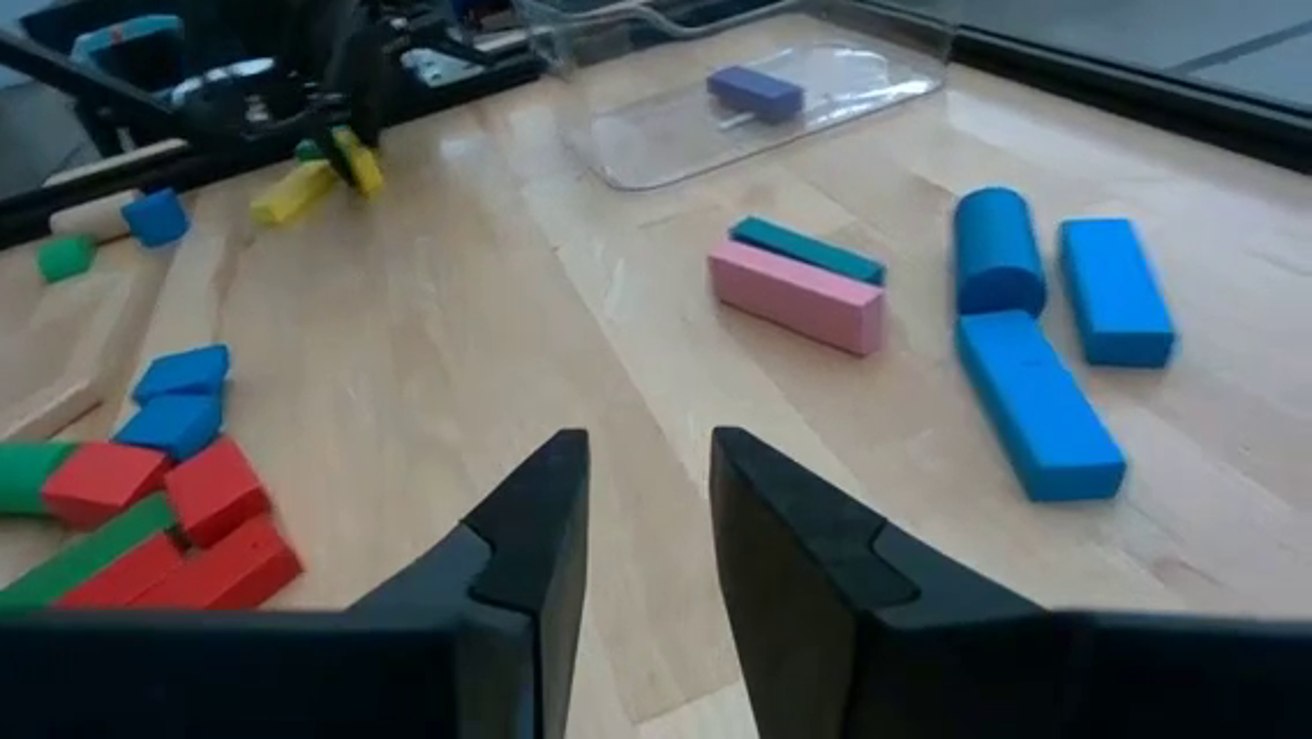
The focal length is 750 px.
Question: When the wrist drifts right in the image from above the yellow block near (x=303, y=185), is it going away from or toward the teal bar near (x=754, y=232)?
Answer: toward

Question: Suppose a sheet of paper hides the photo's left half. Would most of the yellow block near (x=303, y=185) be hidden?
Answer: yes

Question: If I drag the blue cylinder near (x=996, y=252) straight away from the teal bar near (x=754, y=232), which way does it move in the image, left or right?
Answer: right

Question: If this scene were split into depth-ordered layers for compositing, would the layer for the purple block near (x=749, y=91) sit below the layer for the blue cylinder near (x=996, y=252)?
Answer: yes

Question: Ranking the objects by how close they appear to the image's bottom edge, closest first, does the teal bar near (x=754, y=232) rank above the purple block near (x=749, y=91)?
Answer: yes

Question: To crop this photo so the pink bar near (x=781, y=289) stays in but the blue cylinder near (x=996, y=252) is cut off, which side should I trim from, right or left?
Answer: right

